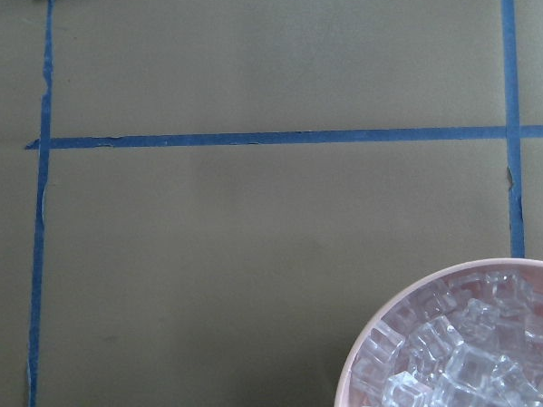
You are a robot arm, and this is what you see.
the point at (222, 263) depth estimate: 35.7 cm
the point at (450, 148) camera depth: 34.2 cm
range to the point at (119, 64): 38.2 cm
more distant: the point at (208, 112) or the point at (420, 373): the point at (208, 112)
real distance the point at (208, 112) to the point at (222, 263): 13.2 cm
